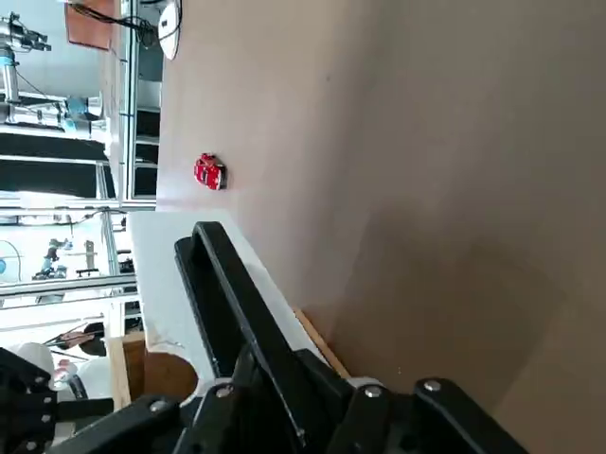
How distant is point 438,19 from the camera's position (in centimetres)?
26.2

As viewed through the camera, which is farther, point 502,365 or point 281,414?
point 502,365

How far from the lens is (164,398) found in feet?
0.350

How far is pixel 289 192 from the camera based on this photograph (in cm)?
46.3

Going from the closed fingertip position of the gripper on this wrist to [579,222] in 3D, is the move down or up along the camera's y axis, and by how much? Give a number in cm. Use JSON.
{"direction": "up", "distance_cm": 5.8}

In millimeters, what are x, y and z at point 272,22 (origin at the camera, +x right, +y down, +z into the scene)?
(-43, -277, 488)

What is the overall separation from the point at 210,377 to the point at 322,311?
0.844 ft

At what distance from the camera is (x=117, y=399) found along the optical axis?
0.286 metres

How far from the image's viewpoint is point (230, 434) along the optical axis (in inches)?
3.58

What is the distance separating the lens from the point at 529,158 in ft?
0.697

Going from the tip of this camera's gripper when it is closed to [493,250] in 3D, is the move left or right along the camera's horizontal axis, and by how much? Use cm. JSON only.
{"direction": "right", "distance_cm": 13.0}

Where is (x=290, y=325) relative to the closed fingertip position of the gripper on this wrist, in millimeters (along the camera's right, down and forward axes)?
(2, -7, 23)

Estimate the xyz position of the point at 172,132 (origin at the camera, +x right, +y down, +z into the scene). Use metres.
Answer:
(-0.375, -0.274, 1.042)

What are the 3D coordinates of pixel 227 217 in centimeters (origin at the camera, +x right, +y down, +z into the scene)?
(-5.6, -0.9, 27.0)

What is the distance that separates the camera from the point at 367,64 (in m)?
0.329

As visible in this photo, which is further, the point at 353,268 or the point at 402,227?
the point at 353,268

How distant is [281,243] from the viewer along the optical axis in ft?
1.594

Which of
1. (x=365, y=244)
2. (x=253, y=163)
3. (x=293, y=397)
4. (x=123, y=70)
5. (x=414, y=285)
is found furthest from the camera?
(x=123, y=70)

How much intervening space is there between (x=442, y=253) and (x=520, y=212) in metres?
0.063

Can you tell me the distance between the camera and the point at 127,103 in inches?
72.75

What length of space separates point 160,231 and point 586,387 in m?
0.264

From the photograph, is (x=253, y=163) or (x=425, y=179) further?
(x=253, y=163)

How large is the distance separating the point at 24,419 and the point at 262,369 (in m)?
0.217

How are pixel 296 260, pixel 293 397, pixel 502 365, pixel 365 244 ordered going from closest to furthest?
1. pixel 293 397
2. pixel 502 365
3. pixel 365 244
4. pixel 296 260

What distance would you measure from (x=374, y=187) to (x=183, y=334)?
21.1 cm

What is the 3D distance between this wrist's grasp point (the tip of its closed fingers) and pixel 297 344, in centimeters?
1.2

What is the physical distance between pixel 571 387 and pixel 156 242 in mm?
256
